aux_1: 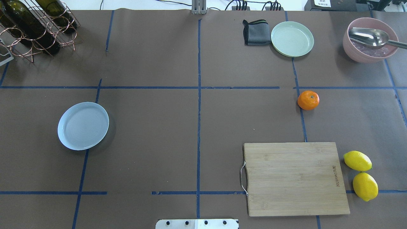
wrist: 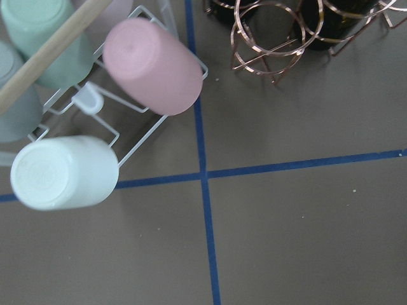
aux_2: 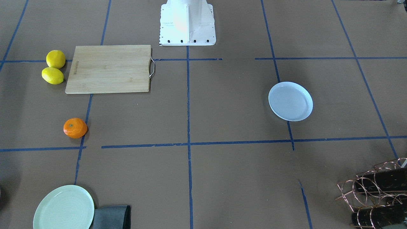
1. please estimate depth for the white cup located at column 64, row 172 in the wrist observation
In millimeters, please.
242
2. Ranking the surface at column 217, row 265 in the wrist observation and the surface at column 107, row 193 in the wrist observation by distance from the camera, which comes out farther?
surface at column 217, row 265 in the wrist observation
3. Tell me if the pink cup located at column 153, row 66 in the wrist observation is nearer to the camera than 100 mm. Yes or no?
No.
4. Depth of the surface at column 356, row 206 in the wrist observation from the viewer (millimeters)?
393
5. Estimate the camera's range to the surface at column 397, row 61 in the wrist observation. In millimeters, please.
399
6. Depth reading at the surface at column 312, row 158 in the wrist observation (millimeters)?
397
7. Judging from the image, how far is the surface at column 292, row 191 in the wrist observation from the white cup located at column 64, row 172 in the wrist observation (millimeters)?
281
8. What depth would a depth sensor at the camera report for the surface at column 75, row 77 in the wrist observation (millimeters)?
274
